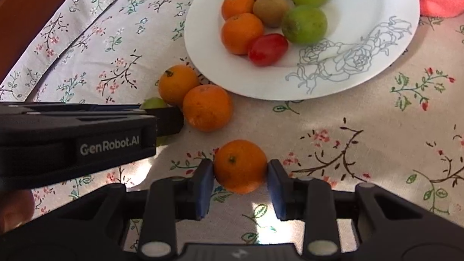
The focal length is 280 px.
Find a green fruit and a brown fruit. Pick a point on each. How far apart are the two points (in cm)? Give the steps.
Green fruit: pixel (304, 23), depth ~ 18.7 cm
Brown fruit: pixel (271, 8), depth ~ 20.9 cm
Offset across the image ~ 2.7 cm
Depth offset = 20.9 - 18.7 = 2.2 cm
Distance = sqrt(offset across the image**2 + depth offset**2) = sqrt(2.7**2 + 2.2**2) = 3.5 cm
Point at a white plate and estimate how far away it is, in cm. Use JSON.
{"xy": [372, 9], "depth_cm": 20.3}
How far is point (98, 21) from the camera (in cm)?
34.1
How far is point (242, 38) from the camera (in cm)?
20.6
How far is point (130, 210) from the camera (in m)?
0.086
